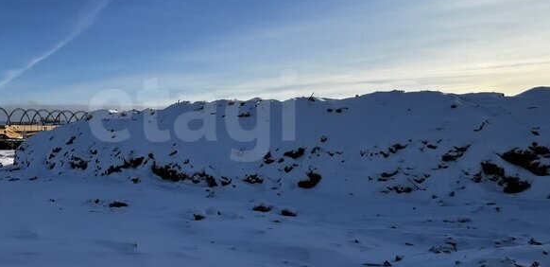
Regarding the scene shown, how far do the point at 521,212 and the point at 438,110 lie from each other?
7.13 metres

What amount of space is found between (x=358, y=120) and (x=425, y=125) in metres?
2.66

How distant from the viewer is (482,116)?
59.1 ft

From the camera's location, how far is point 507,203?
13650 millimetres

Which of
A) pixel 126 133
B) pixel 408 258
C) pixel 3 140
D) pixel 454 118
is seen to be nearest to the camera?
pixel 408 258

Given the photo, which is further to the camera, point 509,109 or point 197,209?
point 509,109

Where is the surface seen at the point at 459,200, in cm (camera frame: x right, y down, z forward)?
(542, 207, 1409)

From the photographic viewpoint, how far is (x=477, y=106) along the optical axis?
19124 millimetres

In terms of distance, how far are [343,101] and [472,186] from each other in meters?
8.14

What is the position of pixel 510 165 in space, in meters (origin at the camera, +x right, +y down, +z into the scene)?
(7.40, 1.08, 15.41)

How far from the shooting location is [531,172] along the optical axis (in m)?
15.0

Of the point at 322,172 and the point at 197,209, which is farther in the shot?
the point at 322,172

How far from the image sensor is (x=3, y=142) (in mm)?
42818

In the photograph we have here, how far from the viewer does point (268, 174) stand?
1697 centimetres

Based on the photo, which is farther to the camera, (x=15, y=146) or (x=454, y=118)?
(x=15, y=146)

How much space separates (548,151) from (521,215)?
4.27m

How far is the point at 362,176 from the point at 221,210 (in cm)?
596

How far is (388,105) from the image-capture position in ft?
66.9

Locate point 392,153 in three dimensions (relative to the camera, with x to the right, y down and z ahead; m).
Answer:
(4.19, 0.80, 16.88)

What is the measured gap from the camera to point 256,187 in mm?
16249

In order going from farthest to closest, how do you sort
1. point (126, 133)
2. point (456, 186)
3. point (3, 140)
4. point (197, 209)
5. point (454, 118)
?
point (3, 140)
point (126, 133)
point (454, 118)
point (456, 186)
point (197, 209)

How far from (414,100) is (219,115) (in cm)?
908

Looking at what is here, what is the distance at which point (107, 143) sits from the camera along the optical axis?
22170mm
